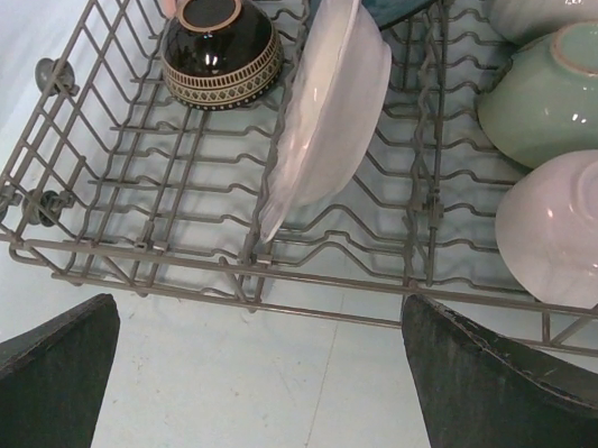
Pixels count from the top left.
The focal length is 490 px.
(1) Holding the gripper in place, does the pale green bowl at pixel <571, 101> have to shift left to align with it horizontally?
[1] No
[2] Yes
Solution: 2
(2) To reach the pale green bowl at pixel <571, 101>, which way would the dish rack at pixel <131, 183> need to slide across the image, right or left?
[1] left
[2] right
Solution: 2
(3) Take the dish rack at pixel <131, 183> as the reference point: in the frame, is the pale green bowl at pixel <571, 101> up or down from it?
[1] down
[2] up
Solution: 2
(4) Is 10 inches forward too short, in the sense that the gripper's fingertips would stop short of the pale green bowl at pixel <571, 101>?
[1] Yes
[2] No
Solution: 2
